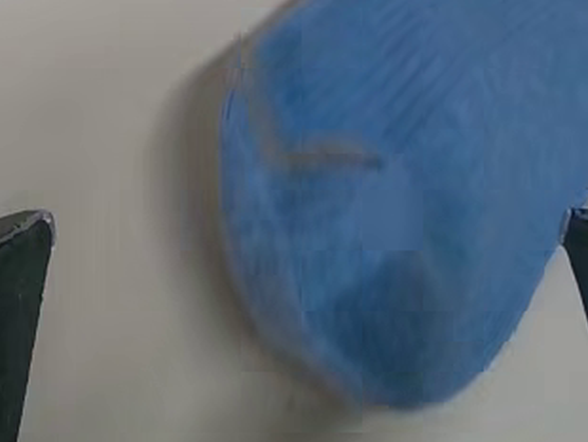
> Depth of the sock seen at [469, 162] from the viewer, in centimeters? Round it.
17 centimeters, roughly.
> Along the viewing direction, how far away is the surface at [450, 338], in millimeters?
Around 144 millimeters.
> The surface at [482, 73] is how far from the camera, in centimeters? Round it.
The surface at [482, 73] sits about 18 centimeters away.
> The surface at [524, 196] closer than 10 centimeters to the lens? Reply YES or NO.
NO.
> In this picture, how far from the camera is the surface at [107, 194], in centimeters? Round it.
I'd say 13 centimeters.
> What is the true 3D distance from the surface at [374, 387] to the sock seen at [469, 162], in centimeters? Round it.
I'd say 6 centimeters.
